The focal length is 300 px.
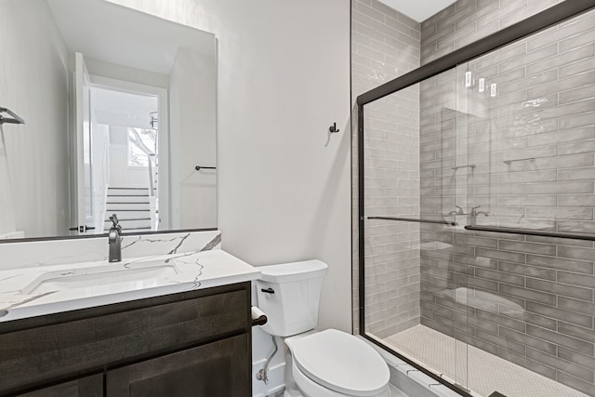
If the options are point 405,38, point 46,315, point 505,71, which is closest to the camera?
point 46,315

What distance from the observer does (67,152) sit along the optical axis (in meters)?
1.24

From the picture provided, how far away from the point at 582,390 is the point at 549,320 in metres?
0.34

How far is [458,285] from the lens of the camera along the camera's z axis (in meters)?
2.00

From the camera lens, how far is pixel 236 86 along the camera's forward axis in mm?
1596

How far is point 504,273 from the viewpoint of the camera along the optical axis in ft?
6.10

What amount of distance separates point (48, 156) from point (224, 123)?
0.75 m

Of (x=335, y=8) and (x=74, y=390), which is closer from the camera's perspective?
(x=74, y=390)

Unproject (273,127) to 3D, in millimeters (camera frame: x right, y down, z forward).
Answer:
(-138, -410, 1724)

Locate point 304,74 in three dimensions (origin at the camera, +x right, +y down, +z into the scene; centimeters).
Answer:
(4, -77, 184)

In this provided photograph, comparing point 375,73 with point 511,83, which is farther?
point 375,73

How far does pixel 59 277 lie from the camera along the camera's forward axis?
1.07 metres

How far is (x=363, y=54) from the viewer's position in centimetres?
213

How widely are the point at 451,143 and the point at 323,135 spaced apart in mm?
848

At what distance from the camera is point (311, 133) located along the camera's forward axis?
1.88 meters

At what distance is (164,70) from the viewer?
4.70ft

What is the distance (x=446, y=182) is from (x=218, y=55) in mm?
1602

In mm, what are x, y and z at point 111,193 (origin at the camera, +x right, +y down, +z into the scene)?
(-828, -21, 1318)

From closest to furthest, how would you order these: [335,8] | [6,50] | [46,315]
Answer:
[46,315] < [6,50] < [335,8]

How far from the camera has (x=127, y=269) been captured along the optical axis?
117cm

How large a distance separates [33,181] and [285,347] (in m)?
1.36

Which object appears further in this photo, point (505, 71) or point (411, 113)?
point (411, 113)

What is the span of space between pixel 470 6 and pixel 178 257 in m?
2.59
